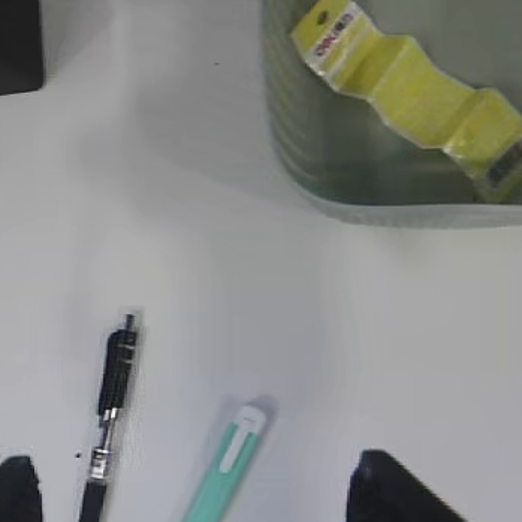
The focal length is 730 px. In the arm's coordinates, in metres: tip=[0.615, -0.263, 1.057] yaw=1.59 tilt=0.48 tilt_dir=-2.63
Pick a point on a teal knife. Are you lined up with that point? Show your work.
Teal knife: pixel (241, 438)
Going straight down, the gripper lands at: (303, 364)
Gap right in the picture ≈ -0.031 m
Gap up in the picture ≈ -0.037 m
Picture right, in the arm's axes = (cos(yaw), sin(yaw)) = (cos(1.59), sin(1.59)) = (-0.019, 1.000)
Picture up, in the arm's axes = (-sin(yaw), cos(yaw)) = (-1.000, -0.019)
Move = gap right * picture right + gap up * picture up = -0.031 * (-0.019, 1.000) + (-0.037) * (-1.000, -0.019) = (0.038, -0.030) m
New position = tip + move = (0.615, -0.263) + (0.038, -0.030) = (0.653, -0.293) m
Distance to move = sqrt(0.038^2 + (-0.030)^2) = 0.048 m
Lined up (within 0.02 m)? 0.048 >= 0.02, so no
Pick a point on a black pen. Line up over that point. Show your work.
Black pen: pixel (121, 343)
Going straight down, the gripper lands at: (303, 364)
Gap right in the picture ≈ -0.096 m
Gap up in the picture ≈ 0.011 m
Picture right, in the arm's axes = (cos(yaw), sin(yaw)) = (cos(1.59), sin(1.59)) = (-0.019, 1.000)
Picture up, in the arm's axes = (-sin(yaw), cos(yaw)) = (-1.000, -0.019)
Move = gap right * picture right + gap up * picture up = -0.096 * (-0.019, 1.000) + 0.011 * (-1.000, -0.019) = (-0.009, -0.096) m
New position = tip + move = (0.615, -0.263) + (-0.009, -0.096) = (0.606, -0.359) m
Distance to move = sqrt((-0.009)^2 + (-0.096)^2) = 0.096 m
Lined up before the move (within 0.02 m)? 0.096 >= 0.02, so no
